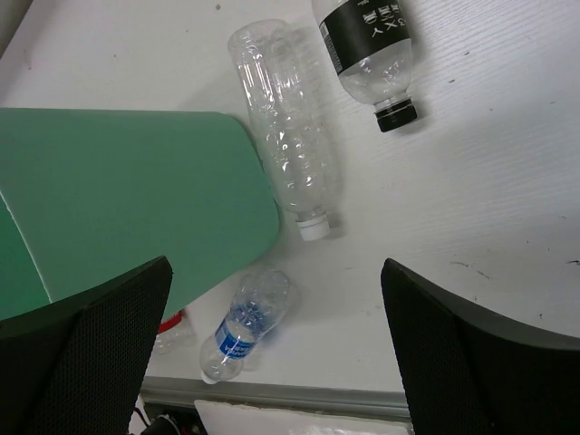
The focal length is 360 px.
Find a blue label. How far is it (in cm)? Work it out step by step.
Location: (236, 349)
Endpoints: (216, 331), (246, 354)
Apparent span = sqrt((246 - 216)^2 + (354 - 331)^2) = 38 px
True span: about 5.0 cm
Distance = focal length * true span / apparent span = 360 * 5.0 / 38 = 47.4 cm
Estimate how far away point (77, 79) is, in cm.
56.7
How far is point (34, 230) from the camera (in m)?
0.210
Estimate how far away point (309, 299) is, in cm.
44.0
